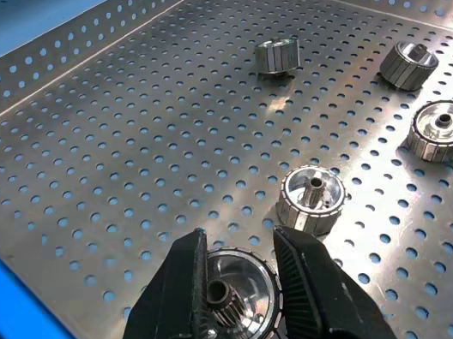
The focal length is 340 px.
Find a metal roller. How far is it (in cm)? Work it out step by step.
Position in the image: (409, 62)
Endpoints: (393, 84), (423, 45)
Span in the image = sqrt((423 - 393)**2 + (84 - 45)**2) = 49 px
Actual span ~ 3.6 cm
Depth = focal length * actual span / span in the image = 340 * 3.6 / 49 = 25.0 cm
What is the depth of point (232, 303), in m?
0.09
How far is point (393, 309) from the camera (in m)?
0.17
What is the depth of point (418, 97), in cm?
26.3
